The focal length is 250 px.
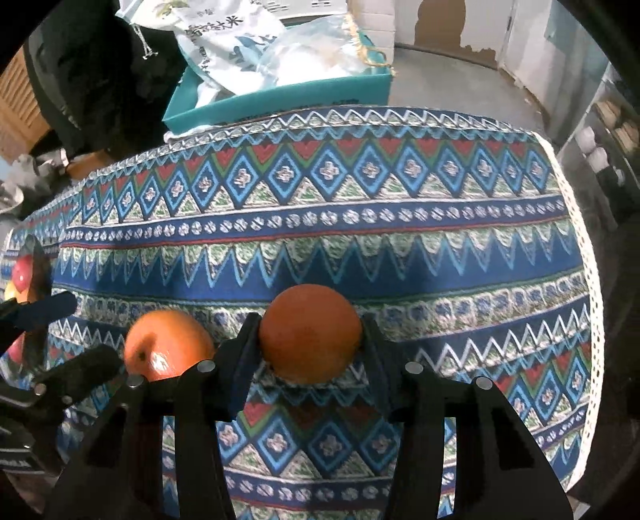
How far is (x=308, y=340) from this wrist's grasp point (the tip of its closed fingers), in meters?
0.04

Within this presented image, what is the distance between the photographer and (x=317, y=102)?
30.0cm

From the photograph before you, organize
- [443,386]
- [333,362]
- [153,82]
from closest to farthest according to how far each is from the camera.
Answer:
[443,386], [333,362], [153,82]

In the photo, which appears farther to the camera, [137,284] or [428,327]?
[137,284]

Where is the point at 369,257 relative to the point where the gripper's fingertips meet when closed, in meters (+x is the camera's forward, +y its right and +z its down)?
(0.045, 0.042, -0.037)

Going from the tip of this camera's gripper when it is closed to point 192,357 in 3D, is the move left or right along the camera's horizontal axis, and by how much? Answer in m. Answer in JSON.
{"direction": "left", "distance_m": 0.069}

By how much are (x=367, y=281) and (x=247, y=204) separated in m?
0.12

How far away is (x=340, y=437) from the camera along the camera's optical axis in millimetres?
132

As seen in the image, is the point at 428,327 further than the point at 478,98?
No

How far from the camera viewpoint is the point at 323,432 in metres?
0.14

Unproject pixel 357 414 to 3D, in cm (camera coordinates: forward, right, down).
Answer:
(13.7, 3.2, 10.2)

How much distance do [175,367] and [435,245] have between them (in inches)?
7.56

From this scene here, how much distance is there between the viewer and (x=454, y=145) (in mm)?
179

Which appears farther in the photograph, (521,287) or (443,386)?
(521,287)

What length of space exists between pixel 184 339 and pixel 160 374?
27mm

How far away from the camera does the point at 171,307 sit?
0.18 metres

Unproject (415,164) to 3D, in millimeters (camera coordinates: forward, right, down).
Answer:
(185, 90, -80)

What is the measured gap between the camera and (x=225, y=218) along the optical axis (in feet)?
0.65

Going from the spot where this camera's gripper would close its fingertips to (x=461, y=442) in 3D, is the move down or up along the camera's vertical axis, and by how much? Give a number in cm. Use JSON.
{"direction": "down", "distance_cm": 2.3}

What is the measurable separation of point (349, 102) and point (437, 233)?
9.76 inches

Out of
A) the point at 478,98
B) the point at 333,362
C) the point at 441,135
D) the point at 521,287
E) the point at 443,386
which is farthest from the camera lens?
the point at 478,98

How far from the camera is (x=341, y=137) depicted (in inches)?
7.62

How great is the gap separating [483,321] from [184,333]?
0.20m

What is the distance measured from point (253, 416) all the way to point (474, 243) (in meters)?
0.21

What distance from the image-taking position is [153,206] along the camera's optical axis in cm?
20.8

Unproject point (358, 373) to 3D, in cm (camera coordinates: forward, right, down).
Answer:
(14.9, 3.2, 7.5)

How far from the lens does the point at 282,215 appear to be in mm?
192
